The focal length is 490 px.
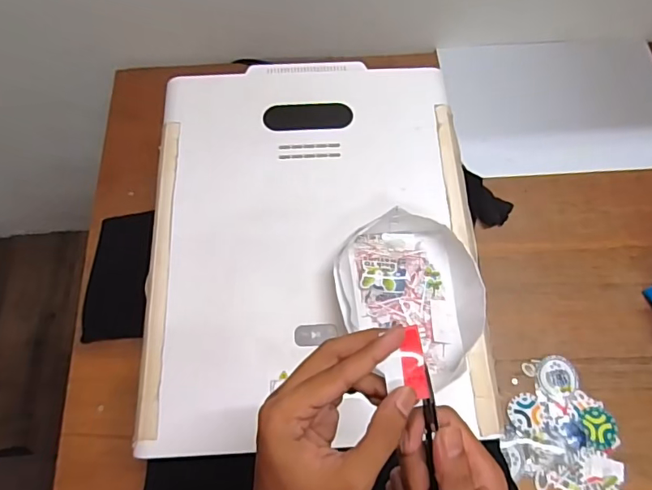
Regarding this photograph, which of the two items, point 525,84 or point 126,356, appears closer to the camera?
point 126,356

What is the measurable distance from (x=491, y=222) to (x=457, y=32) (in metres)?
0.43

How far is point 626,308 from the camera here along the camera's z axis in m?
0.74

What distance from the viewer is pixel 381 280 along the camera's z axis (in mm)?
570

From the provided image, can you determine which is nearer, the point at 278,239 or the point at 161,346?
the point at 161,346

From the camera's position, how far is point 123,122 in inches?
34.20

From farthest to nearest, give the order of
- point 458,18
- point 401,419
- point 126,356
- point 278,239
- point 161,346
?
point 458,18
point 126,356
point 278,239
point 161,346
point 401,419

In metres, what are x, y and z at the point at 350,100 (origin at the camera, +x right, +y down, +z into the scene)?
(0.035, -0.203, 0.682)

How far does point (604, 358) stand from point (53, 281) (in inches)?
62.82

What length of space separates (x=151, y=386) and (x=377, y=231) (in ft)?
1.02

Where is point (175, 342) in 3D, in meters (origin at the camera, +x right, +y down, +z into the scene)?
(-0.174, 0.113, 0.568)

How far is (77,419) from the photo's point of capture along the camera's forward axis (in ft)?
2.25

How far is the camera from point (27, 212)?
181.1 cm

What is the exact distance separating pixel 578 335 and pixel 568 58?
1.882 ft

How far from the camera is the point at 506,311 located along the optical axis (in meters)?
0.74

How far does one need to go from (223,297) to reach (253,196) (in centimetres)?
13.8

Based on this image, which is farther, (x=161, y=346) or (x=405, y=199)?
(x=405, y=199)

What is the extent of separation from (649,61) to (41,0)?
70.15 inches

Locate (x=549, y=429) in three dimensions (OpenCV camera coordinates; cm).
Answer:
(31.0, 25.6, 67.8)

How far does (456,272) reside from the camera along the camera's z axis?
22.93 inches

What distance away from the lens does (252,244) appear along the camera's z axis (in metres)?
0.62

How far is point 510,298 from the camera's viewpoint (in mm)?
752

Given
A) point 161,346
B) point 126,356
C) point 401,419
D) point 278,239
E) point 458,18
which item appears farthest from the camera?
point 458,18
